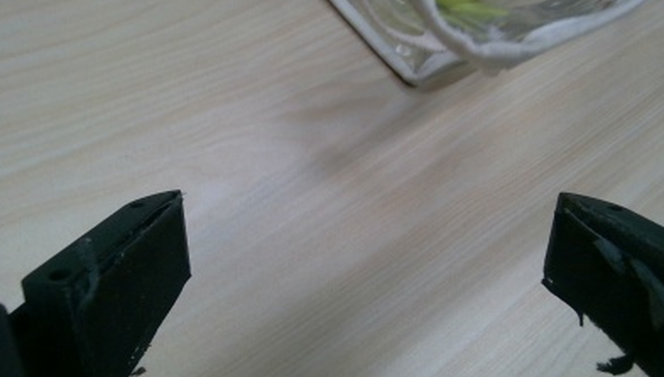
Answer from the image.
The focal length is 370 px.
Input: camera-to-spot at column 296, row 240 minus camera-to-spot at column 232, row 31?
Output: -6 cm.
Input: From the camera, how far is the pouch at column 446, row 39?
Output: 12 cm.
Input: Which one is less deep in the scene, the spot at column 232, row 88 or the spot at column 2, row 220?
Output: The spot at column 2, row 220.
